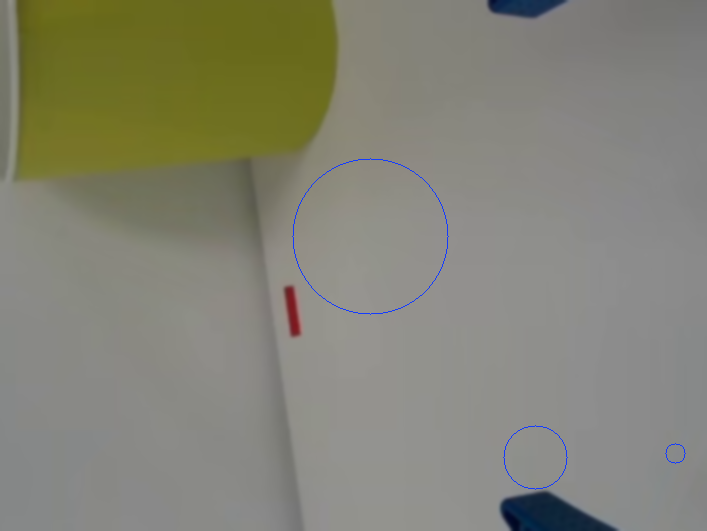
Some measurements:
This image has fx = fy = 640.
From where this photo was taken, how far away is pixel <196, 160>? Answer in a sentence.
The camera is 0.484 meters from pixel <196, 160>.
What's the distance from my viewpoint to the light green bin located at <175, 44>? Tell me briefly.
Maybe 0.404 meters.
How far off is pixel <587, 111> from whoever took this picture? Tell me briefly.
0.311 meters from the camera.
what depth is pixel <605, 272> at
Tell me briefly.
Roughly 0.313 meters from the viewpoint.
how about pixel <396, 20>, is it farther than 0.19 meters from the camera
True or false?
true
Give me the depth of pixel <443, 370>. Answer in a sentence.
I'd estimate 0.422 meters.
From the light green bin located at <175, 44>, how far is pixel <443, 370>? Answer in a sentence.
It comes to 0.274 meters.
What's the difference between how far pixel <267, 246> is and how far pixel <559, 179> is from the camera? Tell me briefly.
Just about 0.286 meters.
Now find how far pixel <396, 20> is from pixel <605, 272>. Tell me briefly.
Approximately 0.223 meters.
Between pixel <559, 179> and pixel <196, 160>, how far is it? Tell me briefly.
0.276 meters
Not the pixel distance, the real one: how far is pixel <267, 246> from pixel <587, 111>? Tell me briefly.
Estimated: 0.366 meters.
